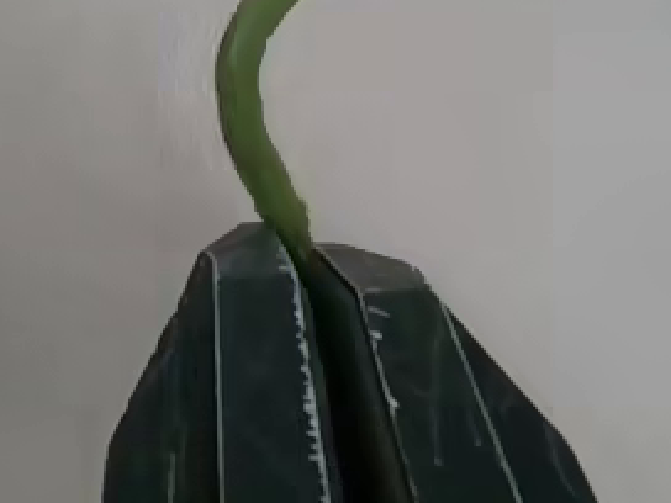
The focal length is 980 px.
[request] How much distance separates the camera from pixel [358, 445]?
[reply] approximately 68 millimetres
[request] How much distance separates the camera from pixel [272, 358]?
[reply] approximately 69 millimetres
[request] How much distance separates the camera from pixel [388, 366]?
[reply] approximately 69 millimetres
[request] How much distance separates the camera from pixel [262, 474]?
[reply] approximately 62 millimetres
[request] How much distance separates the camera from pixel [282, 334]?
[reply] approximately 71 millimetres
